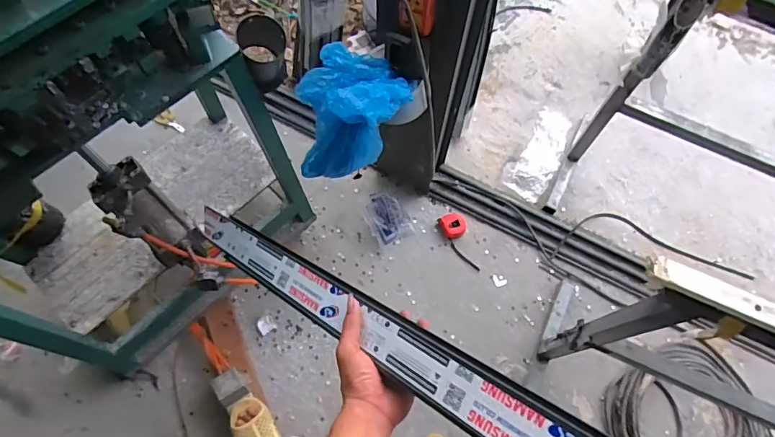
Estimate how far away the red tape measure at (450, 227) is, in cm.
154.8
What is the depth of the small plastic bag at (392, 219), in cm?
151.5
